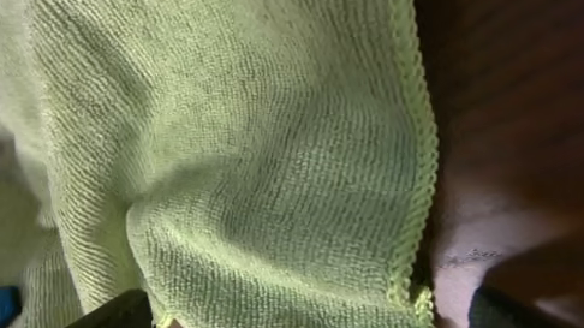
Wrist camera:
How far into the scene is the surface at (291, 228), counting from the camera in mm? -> 103 mm.
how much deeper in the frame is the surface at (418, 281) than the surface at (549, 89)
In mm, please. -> 25 mm.
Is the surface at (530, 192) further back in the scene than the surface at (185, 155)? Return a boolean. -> False
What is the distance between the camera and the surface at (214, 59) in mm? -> 122 mm.
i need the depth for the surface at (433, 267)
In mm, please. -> 98 mm.
